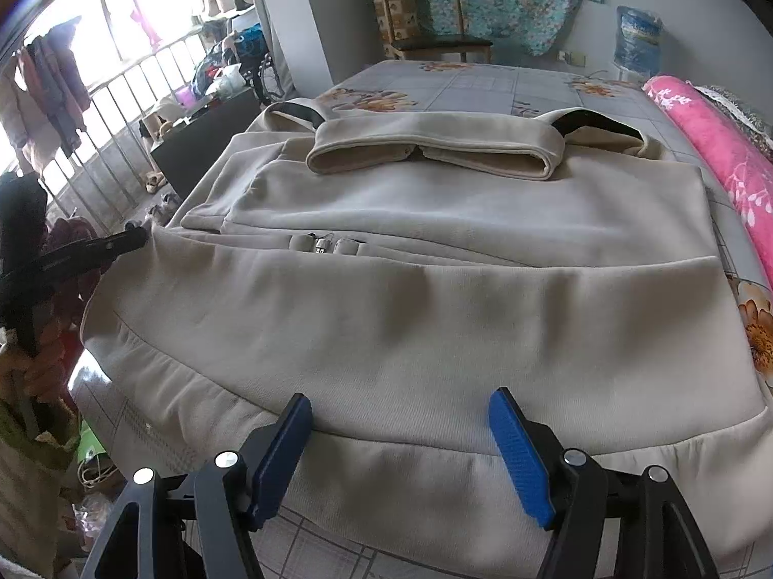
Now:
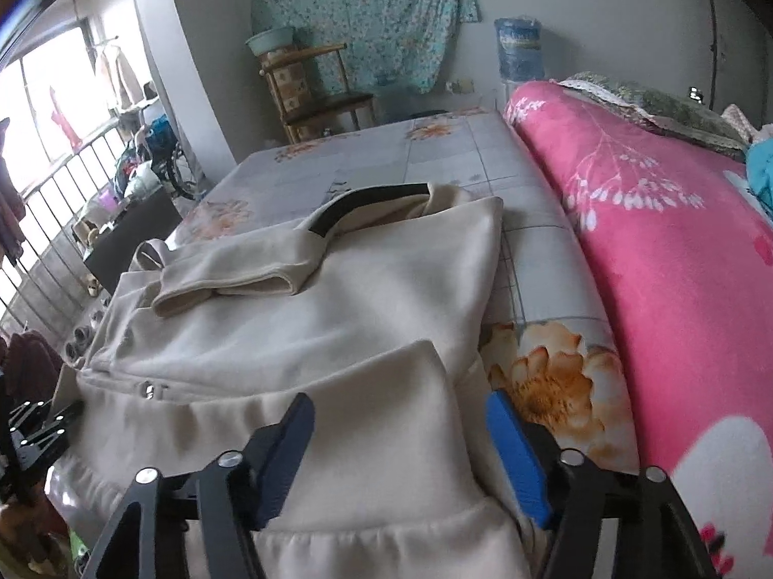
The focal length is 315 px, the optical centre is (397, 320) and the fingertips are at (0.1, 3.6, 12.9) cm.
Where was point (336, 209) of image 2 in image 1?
[571, 117]
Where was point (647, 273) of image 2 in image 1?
out of view
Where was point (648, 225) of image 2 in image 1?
out of view
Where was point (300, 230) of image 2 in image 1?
[542, 122]
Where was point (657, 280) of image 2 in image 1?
out of view
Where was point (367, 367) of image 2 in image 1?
[689, 267]
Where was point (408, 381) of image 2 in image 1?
[712, 291]
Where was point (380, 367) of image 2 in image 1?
[698, 270]
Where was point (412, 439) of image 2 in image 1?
[723, 344]
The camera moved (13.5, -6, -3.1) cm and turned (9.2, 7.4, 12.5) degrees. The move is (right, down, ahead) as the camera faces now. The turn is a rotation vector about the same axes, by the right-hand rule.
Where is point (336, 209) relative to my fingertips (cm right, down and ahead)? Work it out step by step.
Match in image 1: (571, 117)
Lens distortion: too large to triangulate
Estimated depth ≈ 26.0 cm
Right of the camera ≈ -5.3 cm
Down from the camera ≈ -9.7 cm
Offset = (right, down, depth) − fingertips = (-5.3, -9.7, 26.0) − (0.1, 3.6, 12.9) = (-5.4, -13.3, 13.1) cm
Is that point where the fingertips would close? no
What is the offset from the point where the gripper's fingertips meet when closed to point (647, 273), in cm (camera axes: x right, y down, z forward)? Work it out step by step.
Match in image 1: out of view, so can't triangulate
Estimated depth ≈ 17.3 cm
Right of the camera ≈ 18.2 cm
Down from the camera ≈ -3.4 cm
Offset = (right, down, depth) − fingertips = (18.2, -3.4, 17.3) − (0.1, 3.6, 12.9) = (18.1, -7.0, 4.4) cm
Is that point where the fingertips would close? no
